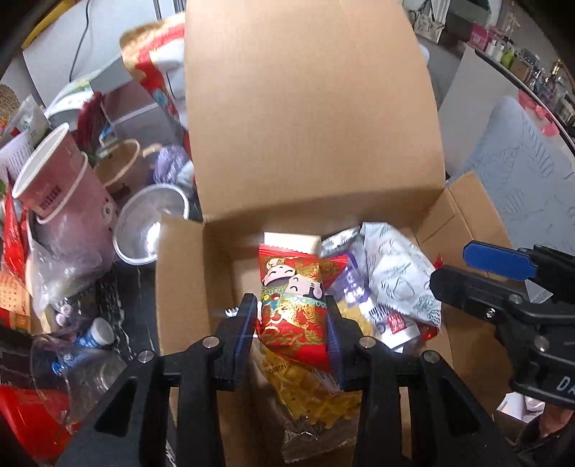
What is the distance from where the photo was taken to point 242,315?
0.10 m

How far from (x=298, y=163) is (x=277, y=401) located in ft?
0.69

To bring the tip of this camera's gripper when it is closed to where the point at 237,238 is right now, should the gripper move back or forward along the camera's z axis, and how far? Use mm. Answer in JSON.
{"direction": "forward", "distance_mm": 50}

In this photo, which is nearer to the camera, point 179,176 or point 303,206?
point 303,206

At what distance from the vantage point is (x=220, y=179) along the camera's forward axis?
0.482 feet

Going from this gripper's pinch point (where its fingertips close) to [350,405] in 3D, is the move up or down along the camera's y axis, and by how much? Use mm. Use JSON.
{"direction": "down", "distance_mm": 72}

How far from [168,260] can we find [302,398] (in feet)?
0.39

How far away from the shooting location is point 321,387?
0.12 meters

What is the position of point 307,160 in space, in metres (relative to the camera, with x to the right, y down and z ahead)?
(0.015, -0.060, 0.152)

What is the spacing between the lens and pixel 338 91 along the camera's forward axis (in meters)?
0.14

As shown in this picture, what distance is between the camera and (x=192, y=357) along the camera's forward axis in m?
0.07

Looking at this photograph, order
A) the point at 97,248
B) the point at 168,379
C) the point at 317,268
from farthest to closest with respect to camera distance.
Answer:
the point at 97,248
the point at 317,268
the point at 168,379

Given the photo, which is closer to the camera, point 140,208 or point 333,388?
point 333,388

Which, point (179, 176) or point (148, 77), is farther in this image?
point (179, 176)

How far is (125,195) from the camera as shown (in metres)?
0.22

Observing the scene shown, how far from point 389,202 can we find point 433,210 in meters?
0.07

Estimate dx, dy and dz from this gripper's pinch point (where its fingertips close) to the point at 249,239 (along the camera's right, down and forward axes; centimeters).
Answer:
(-3.1, -3.8, 5.6)

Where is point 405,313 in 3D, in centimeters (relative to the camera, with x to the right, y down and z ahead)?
(9.7, 5.7, 15.4)

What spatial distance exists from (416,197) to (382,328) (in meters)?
0.13

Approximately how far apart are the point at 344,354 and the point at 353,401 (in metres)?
0.08

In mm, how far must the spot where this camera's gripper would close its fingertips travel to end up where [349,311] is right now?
47

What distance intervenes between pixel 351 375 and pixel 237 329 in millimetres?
49

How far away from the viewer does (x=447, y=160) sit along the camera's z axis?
112.1cm

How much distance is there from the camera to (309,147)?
0.489 ft

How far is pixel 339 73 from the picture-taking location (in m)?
0.13

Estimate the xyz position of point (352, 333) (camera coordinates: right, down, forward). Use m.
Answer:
(0.027, 0.038, 0.084)

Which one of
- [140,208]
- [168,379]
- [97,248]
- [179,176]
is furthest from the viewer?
[179,176]
